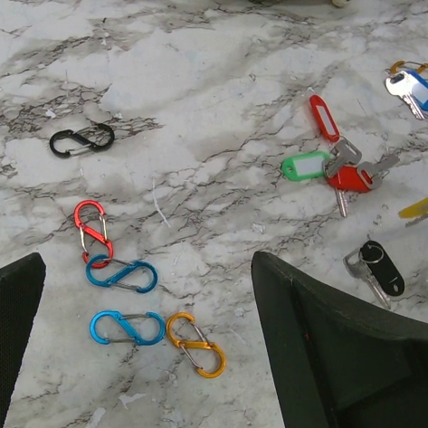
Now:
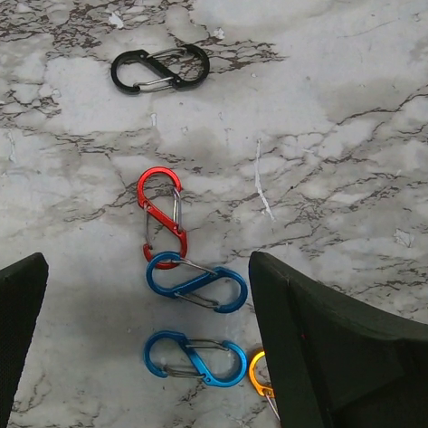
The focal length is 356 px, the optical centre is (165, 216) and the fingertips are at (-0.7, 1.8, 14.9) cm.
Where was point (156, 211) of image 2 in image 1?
[90, 230]
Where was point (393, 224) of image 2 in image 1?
[249, 220]
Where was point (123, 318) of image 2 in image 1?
[73, 307]
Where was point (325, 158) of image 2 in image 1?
[198, 184]
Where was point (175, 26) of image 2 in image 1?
[90, 113]
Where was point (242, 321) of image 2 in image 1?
[158, 298]
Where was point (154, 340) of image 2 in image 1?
[97, 320]
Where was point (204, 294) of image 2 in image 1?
[129, 282]
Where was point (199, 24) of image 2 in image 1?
[105, 111]
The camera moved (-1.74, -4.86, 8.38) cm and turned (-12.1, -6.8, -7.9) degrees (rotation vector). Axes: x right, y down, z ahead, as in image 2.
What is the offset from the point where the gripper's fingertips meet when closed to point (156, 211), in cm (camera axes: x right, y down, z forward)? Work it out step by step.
Same point in image 1: (90, 230)
Lens distortion: small
Corrected for the turn = (90, 230) rotated by (12.1, 6.8, 7.9) degrees = (136, 147)
Parallax in y = 147 - 211 = -64 px
Pixels from centre = 147 - 216 = -69 px
Depth = (focal length * move down - pixels from centre * move ahead) / parallax = (356 * (-4.86) - (-69) * 8.38) / (-64) = (-1730.16 - (-578.22)) / (-64) = -1151.94 / (-64) = 18.0 cm
Right of the camera = (x - centre x) * depth / focal length = (156 - 165) * 18.0 / 356 = -0.5 cm
Down from the camera = (y - centre y) * depth / focal length = (211 - 216) * 18.0 / 356 = -0.3 cm
From the fingertips = (right, down, depth) - fingertips = (-0.5, -0.3, 18.0) - (-0.7, 1.8, 14.9) = (0.2, -2.1, 3.1) cm
Between the fingers? no
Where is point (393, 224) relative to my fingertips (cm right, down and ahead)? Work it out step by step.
Same point in image 1: (249, 220)
Lens distortion: small
Corrected for the turn = (249, 220) rotated by (12.1, 6.8, 7.9) degrees = (301, 158)
Parallax in x = 301 - 393 = -92 px
Pixels from centre = 301 - 165 = 136 px
Depth = (focal length * move right - pixels from centre * move ahead) / parallax = (356 * (-1.74) - 136 * 8.38) / (-92) = (-619.44 - 1139.68) / (-92) = -1759.12 / (-92) = 19.1 cm
Right of the camera: about 12.4 cm
Down from the camera: about 0.4 cm
From the fingertips = (right, down, depth) - fingertips = (12.4, 0.4, 19.1) - (-0.7, 1.8, 14.9) = (13.1, -1.4, 4.2) cm
Between the fingers? no
